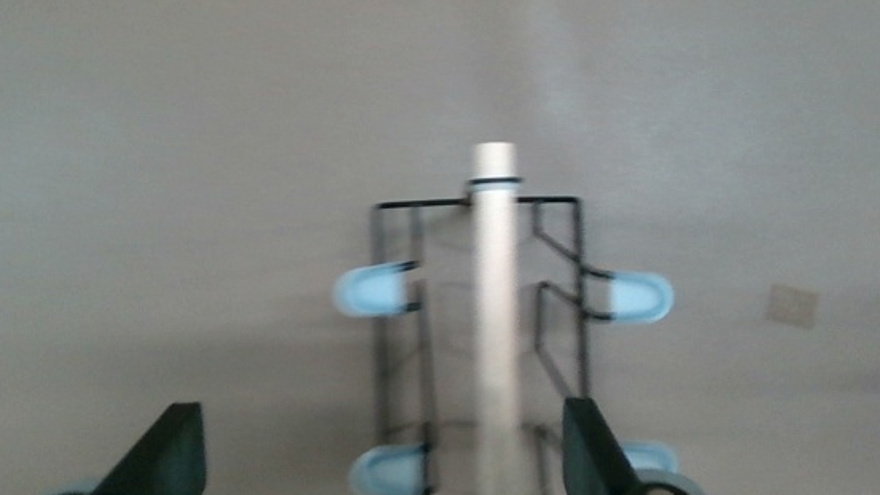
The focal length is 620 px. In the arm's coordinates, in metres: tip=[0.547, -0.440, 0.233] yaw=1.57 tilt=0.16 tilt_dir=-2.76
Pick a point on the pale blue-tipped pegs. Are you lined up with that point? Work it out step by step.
Pale blue-tipped pegs: at (374, 290)
Spot straight below the gripper: (432, 298)
Error right in the picture: about -0.019 m
Error up in the picture: about 0.020 m
Picture right, in the arm's axes = (cos(yaw), sin(yaw)) = (cos(1.57), sin(1.57)) = (0.001, 1.000)
Picture up, in the arm's axes = (-sin(yaw), cos(yaw)) = (-1.000, 0.001)
Move = error right * picture right + error up * picture up = -0.019 * (0.001, 1.000) + 0.020 * (-1.000, 0.001) = (-0.020, -0.019) m
Target = tip + move = (0.547, -0.440) + (-0.020, -0.019) = (0.527, -0.459) m
Distance to move = sqrt((-0.020)^2 + (-0.019)^2) = 0.028 m
Lined up (within 0.02 m)? 0.028 >= 0.02, so no
